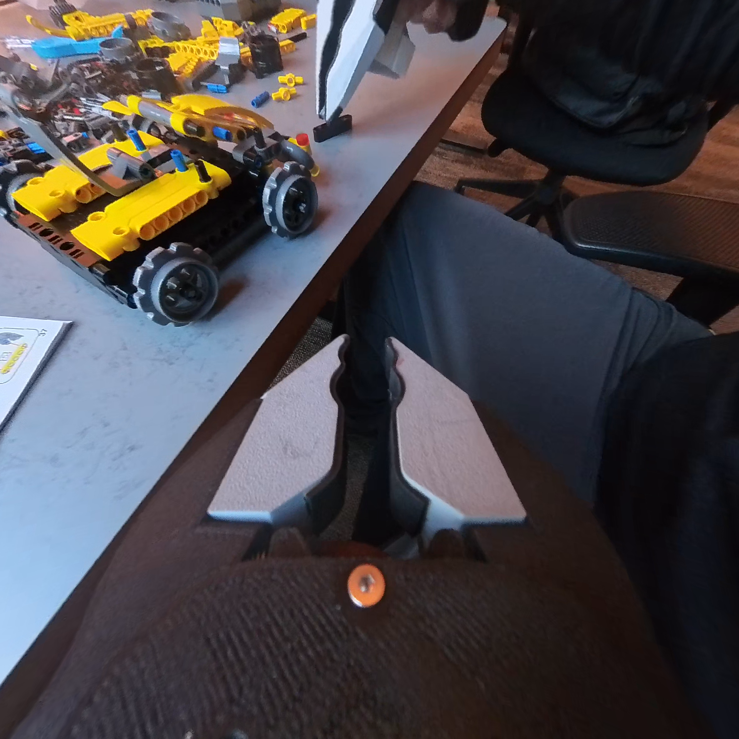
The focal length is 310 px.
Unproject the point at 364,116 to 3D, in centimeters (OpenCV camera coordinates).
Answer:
(-0.4, -22.4, 27.5)

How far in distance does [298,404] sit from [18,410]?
5.55 inches

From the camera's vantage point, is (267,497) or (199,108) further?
(199,108)

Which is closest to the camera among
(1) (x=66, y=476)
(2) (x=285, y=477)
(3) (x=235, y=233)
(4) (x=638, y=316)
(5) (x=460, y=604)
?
(5) (x=460, y=604)

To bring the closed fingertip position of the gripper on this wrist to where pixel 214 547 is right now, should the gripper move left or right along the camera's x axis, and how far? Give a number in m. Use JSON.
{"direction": "left", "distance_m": 0.029}

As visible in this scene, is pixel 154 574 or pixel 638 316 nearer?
pixel 154 574

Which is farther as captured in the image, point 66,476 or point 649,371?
point 649,371

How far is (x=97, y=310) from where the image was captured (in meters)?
0.164

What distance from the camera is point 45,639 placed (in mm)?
103

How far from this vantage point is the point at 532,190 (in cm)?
108.6

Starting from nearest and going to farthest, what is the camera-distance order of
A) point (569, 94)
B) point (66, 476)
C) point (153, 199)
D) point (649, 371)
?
point (66, 476)
point (153, 199)
point (649, 371)
point (569, 94)

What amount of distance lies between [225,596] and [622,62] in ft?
1.384

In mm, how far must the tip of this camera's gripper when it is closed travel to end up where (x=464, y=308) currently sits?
129

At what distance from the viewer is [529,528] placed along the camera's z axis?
62 millimetres

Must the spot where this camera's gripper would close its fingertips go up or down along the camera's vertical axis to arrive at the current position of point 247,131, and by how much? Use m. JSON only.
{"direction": "up", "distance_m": 0.122}

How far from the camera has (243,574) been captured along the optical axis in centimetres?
5.1

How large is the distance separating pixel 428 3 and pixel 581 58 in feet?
2.346

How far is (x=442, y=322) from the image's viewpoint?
0.251 meters

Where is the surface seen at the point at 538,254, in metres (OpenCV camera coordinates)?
(0.149, -0.102, 0.274)

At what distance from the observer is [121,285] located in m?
0.143

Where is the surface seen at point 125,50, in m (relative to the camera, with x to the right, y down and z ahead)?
(-0.235, -0.306, 0.298)

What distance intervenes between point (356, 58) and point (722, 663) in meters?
0.353

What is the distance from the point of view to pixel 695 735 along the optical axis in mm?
40

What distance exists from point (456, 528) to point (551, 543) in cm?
1.8

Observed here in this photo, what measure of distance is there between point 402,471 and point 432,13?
334mm

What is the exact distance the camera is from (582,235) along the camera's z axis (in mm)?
269

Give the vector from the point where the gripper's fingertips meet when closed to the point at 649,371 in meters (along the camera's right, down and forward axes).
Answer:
(0.185, 0.016, 0.052)
